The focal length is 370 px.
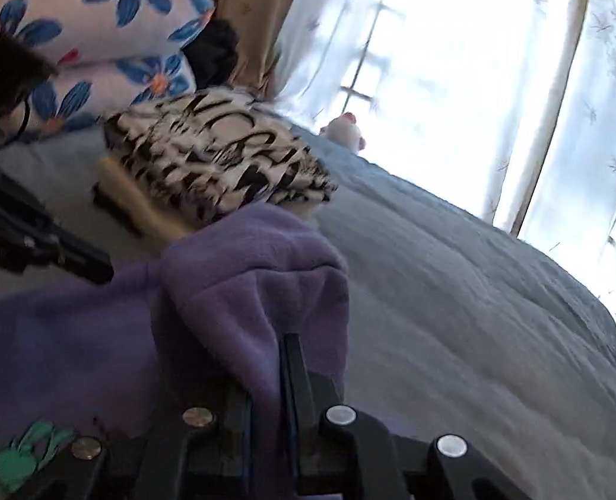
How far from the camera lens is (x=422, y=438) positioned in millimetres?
340

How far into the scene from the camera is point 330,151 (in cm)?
113.0

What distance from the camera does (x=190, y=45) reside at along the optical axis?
3.268 feet

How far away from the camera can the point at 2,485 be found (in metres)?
0.14

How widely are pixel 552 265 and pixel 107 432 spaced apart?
3.825 feet

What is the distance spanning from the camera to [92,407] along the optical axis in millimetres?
239

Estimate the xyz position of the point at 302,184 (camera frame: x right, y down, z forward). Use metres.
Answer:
(-0.006, -0.091, 0.505)

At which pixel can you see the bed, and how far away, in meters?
(472, 293), 0.638 meters

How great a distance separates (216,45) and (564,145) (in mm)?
1183

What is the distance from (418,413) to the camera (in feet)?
1.21

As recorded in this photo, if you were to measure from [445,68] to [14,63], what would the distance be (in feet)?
4.23

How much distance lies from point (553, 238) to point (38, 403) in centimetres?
133.4

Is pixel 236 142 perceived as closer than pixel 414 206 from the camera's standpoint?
Yes

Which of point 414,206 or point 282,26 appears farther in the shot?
point 282,26

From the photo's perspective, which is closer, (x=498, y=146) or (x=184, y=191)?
(x=184, y=191)

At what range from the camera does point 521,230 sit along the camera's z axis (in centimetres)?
107.9

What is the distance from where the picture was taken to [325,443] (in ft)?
0.25

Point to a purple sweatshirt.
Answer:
[253, 293]

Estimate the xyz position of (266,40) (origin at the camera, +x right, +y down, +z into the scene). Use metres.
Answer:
(-0.142, -0.830, 1.266)
